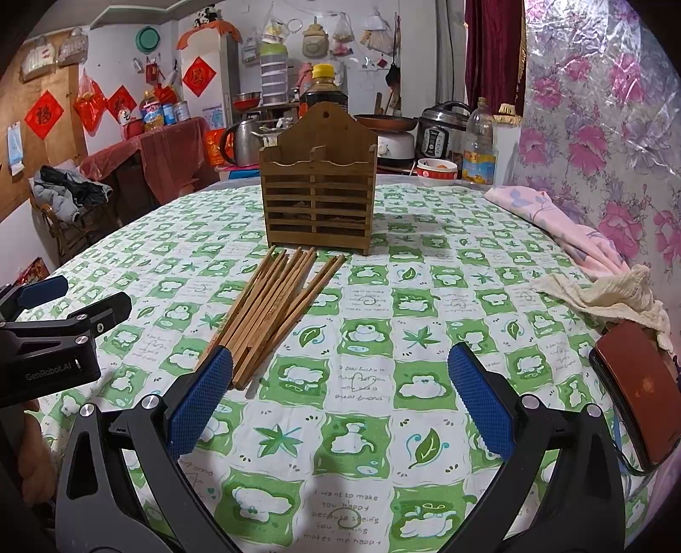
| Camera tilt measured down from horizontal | 33 degrees |
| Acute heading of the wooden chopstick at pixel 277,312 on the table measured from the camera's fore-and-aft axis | 22 degrees |
